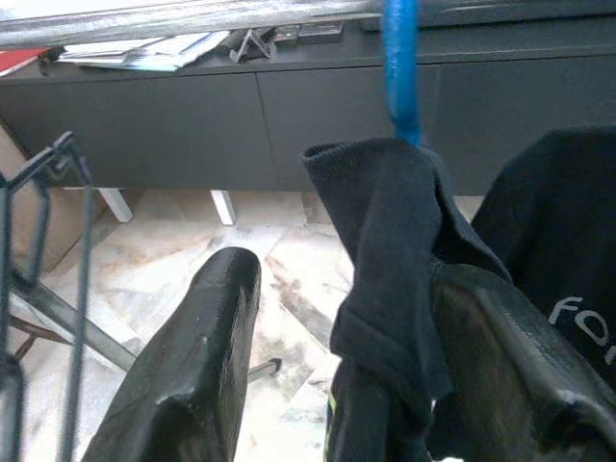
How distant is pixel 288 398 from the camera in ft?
2.738

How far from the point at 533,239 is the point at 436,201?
7.48 inches

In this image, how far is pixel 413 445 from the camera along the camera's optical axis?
0.105 metres

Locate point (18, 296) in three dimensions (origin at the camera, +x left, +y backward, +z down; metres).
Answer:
(0.234, -0.309, 0.051)

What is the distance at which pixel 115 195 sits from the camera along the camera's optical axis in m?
1.277

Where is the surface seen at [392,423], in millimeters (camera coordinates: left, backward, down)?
(-22, -104, 51)

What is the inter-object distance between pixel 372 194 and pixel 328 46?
32.14 inches

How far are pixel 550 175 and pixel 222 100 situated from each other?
775 millimetres

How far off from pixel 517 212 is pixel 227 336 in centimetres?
26.4

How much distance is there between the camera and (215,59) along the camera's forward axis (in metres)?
0.845

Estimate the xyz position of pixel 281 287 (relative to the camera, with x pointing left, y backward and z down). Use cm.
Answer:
(7.9, -105.8, 14.9)

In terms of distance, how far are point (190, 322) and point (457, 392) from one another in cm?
5.7

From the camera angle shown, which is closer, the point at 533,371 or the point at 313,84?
the point at 533,371

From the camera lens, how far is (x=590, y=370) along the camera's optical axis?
6.1cm

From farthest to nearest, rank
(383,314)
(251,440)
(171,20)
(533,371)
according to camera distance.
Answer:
(251,440)
(171,20)
(383,314)
(533,371)

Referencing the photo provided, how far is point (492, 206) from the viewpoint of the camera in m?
0.310

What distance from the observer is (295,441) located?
0.771 m

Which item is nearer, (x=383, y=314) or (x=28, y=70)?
(x=383, y=314)

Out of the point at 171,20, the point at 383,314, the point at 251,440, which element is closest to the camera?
the point at 383,314

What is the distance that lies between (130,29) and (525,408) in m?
0.145

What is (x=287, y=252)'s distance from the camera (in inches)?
45.34

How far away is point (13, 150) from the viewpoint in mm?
1088

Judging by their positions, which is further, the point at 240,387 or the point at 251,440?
the point at 251,440
